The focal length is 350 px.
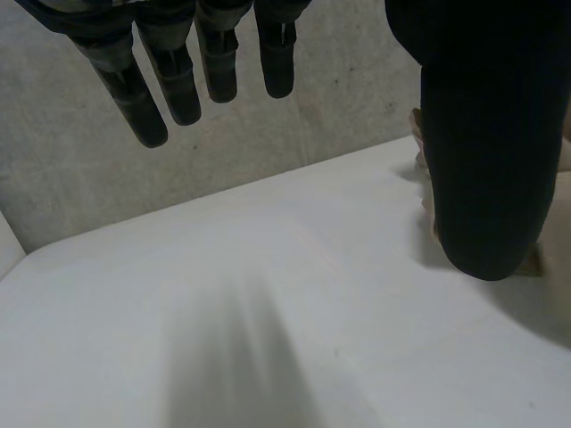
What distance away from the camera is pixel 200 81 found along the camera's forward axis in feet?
2.101

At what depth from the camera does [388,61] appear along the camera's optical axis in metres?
0.723

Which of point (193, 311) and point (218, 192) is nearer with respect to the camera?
point (193, 311)

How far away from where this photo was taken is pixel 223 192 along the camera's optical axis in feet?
2.328

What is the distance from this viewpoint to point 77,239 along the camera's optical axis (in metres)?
0.645

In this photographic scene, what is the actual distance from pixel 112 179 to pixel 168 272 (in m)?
0.331

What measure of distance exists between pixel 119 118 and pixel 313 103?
0.370 metres

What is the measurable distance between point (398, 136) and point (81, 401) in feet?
2.409

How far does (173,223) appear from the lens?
592 mm

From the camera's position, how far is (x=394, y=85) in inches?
29.25

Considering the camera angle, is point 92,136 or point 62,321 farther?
point 92,136

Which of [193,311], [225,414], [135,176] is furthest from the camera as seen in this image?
[135,176]

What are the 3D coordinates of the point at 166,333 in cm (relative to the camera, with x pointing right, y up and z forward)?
(-10.6, -10.3, 30.7)

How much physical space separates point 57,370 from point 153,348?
0.084 m

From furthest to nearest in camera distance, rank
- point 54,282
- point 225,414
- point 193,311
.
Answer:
1. point 54,282
2. point 193,311
3. point 225,414

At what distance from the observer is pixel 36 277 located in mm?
509

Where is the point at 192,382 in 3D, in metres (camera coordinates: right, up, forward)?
(-0.067, -0.118, 0.249)

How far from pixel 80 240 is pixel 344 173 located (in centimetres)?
49.7

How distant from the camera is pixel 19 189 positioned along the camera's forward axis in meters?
0.624

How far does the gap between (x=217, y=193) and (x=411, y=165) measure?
0.376 m

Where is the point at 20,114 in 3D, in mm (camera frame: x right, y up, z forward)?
(-451, 174, 589)

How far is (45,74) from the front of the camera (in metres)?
0.580

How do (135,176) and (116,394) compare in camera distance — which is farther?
(135,176)
